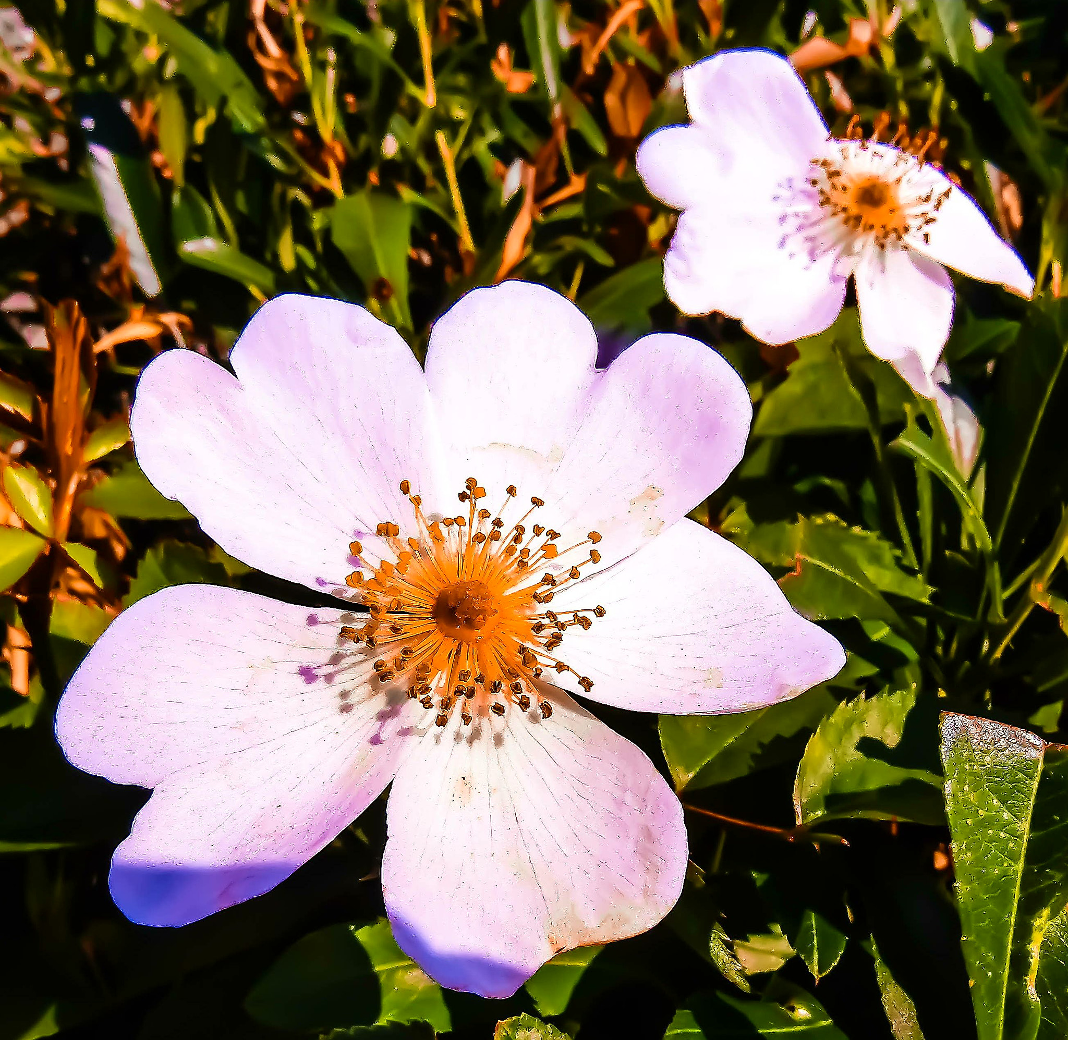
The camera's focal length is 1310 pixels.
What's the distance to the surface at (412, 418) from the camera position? About 9.2 centimeters.
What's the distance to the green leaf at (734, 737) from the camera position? Estimated at 9.5 centimeters.
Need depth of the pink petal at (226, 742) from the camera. Maybe 8.5 centimeters.
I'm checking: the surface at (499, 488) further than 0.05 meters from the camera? yes
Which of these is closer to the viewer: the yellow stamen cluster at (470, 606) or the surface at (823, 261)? It looks like the yellow stamen cluster at (470, 606) is nearer.
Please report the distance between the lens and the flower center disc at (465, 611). Around 9.4 centimeters.
